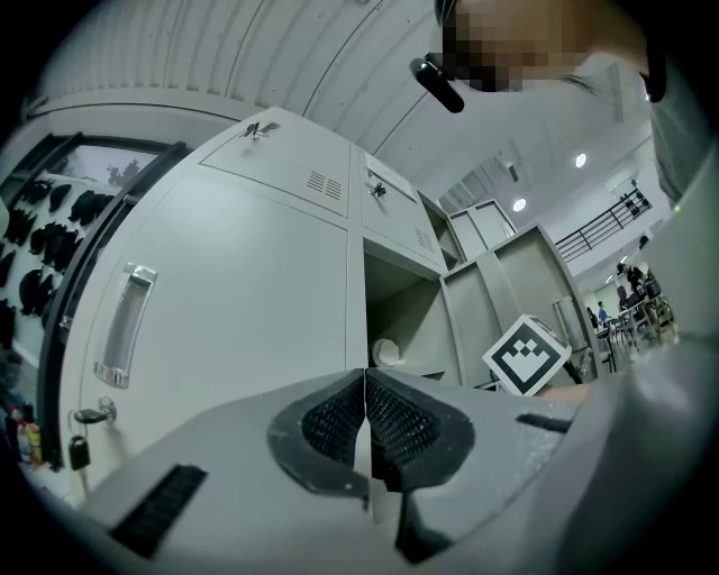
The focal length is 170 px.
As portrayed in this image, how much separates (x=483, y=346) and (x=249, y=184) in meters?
0.504

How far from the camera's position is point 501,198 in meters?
4.113

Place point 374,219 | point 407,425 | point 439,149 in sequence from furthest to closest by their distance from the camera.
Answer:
point 439,149 → point 374,219 → point 407,425

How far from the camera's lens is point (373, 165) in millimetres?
497

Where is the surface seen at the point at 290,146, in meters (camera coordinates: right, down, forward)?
(-0.157, -0.313, 0.300)

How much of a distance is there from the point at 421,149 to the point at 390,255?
5.670 ft

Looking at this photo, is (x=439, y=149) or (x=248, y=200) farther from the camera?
(x=439, y=149)

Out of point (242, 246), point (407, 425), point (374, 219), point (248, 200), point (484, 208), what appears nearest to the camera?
point (407, 425)

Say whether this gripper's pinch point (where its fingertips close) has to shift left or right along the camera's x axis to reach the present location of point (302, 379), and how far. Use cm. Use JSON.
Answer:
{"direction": "left", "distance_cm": 6.4}

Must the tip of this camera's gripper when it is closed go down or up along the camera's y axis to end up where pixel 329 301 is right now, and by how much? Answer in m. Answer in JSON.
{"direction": "up", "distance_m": 0.035}

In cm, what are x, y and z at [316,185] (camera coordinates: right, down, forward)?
(-8.4, -18.9, 28.6)

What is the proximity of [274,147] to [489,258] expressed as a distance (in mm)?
513

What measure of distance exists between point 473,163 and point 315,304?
1.872 m

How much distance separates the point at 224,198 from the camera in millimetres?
171

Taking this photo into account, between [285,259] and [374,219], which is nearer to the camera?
[285,259]

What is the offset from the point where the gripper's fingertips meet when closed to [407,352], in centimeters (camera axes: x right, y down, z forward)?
(12.7, 13.9, 35.7)

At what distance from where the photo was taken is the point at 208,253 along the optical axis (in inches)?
5.49

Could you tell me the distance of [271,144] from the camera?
10.60 inches

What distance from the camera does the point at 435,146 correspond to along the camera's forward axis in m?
1.310

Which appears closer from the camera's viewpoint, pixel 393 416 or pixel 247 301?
pixel 393 416

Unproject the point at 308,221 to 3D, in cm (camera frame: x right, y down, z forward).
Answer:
(-7.8, -9.6, 23.7)

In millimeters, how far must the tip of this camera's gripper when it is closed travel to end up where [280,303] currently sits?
113

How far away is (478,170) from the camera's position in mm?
3520

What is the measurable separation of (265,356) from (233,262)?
4.03 inches

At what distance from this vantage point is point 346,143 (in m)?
0.473

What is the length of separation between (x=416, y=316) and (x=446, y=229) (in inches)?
22.69

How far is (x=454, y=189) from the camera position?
384.7cm
